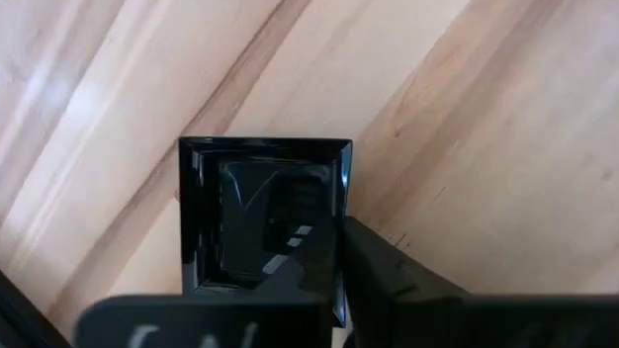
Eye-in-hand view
Tell me how far it is between the glossy black square plate at (258, 210) and the surface at (226, 53). Give it in centimeters.
Approximately 6.0 cm
How far are the surface at (308, 62) and the surface at (95, 240) from each other? Give it in centimeters.
Approximately 12.2 cm
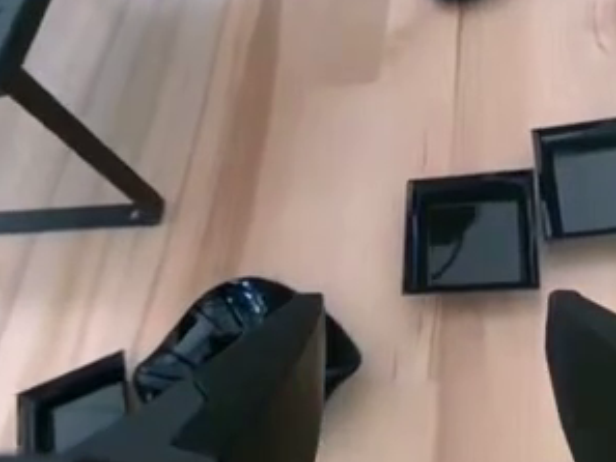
Tell me how far it is between the surface at (496, 320) and the surface at (449, 23). Give it in centimeters.
Approximately 19.1 cm
How far are the surface at (606, 438) and the surface at (177, 135) from each other? Give it in centimeters.
Approximately 38.0 cm
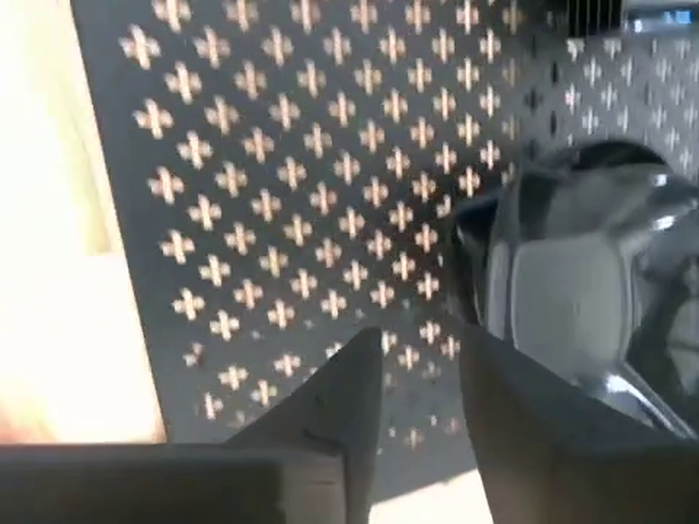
Tell me how far it is between the surface at (137, 48) and the surface at (197, 316). Give it in centimeters.
Approximately 6.7 cm
How far are the surface at (264, 106) and the surface at (174, 352) from each other? Give it in centimeters.
Approximately 7.0 cm
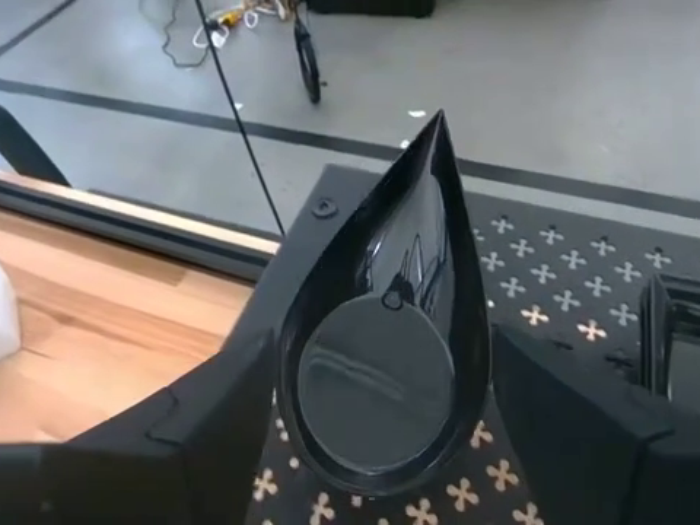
Tell me how far it is between the surface at (353, 41) and the teardrop plate at (382, 328). Give it in centimeters.
Approximately 223.2 cm
How far are the surface at (158, 298) and the surface at (191, 72) from each other? Give it in centimeters.
Approximately 206.4 cm
